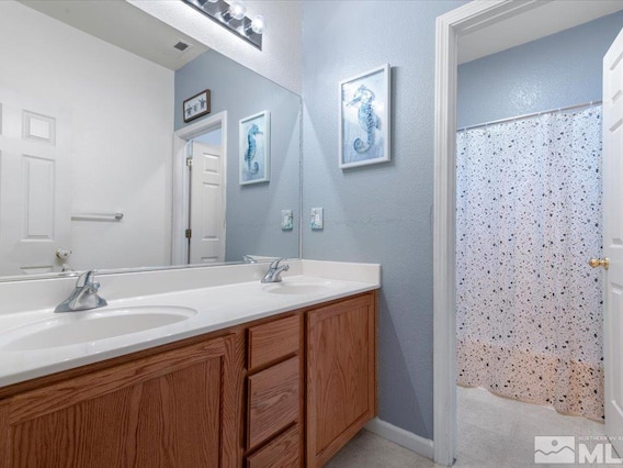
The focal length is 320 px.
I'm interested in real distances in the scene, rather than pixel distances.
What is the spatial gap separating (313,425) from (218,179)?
1.14 meters

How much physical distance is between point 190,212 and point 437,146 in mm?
1128

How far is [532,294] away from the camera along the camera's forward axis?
6.86 feet

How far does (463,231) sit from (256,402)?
197cm

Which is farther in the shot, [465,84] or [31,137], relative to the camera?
[465,84]

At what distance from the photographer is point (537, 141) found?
83.1 inches

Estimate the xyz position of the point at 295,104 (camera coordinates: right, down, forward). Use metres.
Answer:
(-0.10, -0.79, 1.92)

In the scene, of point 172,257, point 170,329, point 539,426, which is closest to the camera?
point 170,329

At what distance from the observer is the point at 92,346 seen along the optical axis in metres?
0.61

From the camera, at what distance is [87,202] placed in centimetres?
104

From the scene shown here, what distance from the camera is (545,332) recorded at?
205cm

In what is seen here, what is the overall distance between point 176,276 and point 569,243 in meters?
2.23

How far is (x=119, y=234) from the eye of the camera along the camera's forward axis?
112cm

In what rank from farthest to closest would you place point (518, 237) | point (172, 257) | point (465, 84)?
point (465, 84)
point (518, 237)
point (172, 257)

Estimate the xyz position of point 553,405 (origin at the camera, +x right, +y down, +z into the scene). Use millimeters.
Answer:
(1431, 1020, 1945)

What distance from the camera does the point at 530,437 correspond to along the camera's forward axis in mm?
1626

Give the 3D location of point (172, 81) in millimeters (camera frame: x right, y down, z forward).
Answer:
(-570, -622, 1267)

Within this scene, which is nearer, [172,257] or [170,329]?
[170,329]

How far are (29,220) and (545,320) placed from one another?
264 centimetres

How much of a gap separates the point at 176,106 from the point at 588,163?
2.29 meters

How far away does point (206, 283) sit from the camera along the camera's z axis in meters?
1.38

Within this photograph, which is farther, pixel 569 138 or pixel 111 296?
pixel 569 138

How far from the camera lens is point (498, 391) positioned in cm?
212
